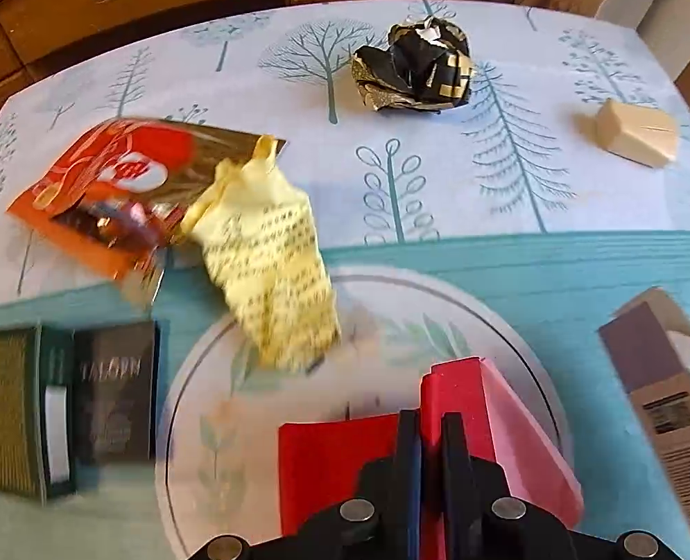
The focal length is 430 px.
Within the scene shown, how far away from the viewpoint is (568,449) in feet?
0.57

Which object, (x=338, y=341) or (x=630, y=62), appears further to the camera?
(x=630, y=62)

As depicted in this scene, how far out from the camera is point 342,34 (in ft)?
0.95

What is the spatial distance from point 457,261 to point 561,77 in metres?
0.18

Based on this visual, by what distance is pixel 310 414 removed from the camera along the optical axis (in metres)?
0.19

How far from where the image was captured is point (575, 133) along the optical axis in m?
0.24

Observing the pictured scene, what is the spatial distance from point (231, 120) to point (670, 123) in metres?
0.30

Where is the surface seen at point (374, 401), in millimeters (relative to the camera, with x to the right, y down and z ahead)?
(13, 55, 190)

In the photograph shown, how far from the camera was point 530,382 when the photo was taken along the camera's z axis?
0.614ft

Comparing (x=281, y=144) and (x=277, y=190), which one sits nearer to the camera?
(x=277, y=190)

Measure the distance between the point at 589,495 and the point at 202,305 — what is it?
0.22 m

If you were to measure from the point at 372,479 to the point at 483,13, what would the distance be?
1.184 ft

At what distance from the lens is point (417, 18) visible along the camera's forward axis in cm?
29.6

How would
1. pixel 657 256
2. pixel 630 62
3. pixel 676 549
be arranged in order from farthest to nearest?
1. pixel 630 62
2. pixel 657 256
3. pixel 676 549

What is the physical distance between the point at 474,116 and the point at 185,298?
203 millimetres

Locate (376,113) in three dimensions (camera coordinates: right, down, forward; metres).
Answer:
(0.017, -0.105, 0.254)

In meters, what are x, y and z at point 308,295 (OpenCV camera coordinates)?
(-0.017, 0.007, 0.196)

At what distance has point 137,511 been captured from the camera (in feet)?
0.58

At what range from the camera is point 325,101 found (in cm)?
26.1

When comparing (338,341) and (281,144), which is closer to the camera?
(338,341)

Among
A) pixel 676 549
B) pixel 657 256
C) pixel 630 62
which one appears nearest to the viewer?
pixel 676 549

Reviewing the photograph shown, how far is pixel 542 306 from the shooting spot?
0.659 feet

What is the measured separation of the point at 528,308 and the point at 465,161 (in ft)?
0.31
